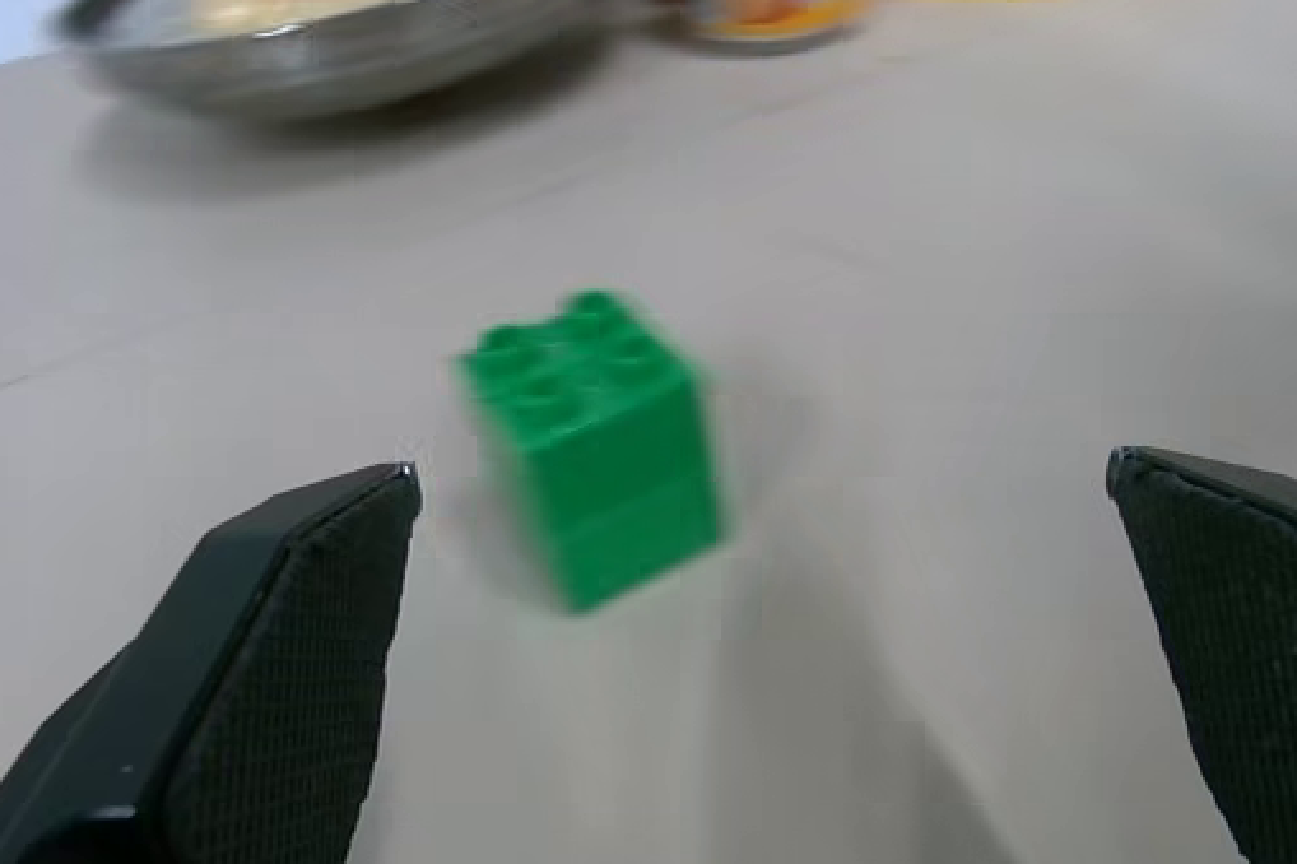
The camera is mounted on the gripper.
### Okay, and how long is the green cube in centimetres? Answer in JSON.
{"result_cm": 4.8}

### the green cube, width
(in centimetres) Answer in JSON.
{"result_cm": 3.2}

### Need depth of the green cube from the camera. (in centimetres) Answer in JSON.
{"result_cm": 15.5}

